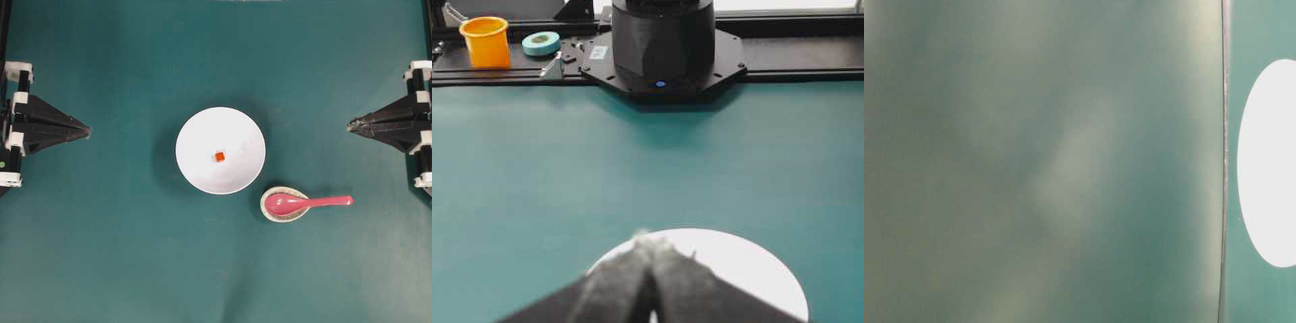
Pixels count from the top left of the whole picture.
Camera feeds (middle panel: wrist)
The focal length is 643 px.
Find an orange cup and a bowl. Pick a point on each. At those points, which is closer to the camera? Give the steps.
Orange cup: pixel (486, 41), depth ~ 81.7 cm
Bowl: pixel (762, 272), depth ~ 45.9 cm
Comparison: 45.9 < 81.7
Closer: bowl
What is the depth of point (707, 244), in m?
0.478
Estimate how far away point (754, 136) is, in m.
0.708
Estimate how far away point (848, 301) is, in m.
0.511
